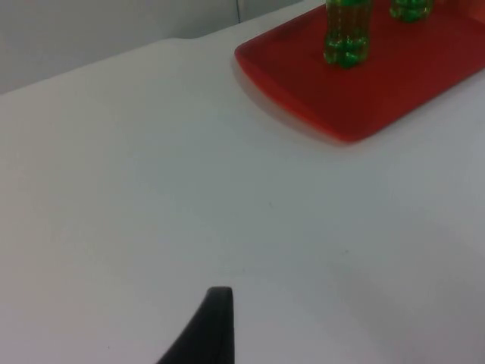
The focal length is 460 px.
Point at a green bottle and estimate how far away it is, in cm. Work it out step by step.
Location: (347, 41)
Edge pixels: (326, 32), (368, 34)
Size in the image = sqrt((368 - 326)^2 + (34 - 32)^2) = 42 px
Physical size ≈ 5.5 cm
Depth = focal length * physical size / size in the image = 460 * 5.5 / 42 = 60.2 cm
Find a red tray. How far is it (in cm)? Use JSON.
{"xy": [418, 60], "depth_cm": 64.5}
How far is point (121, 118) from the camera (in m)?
0.630
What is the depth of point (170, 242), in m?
0.489
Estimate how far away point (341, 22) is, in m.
0.603
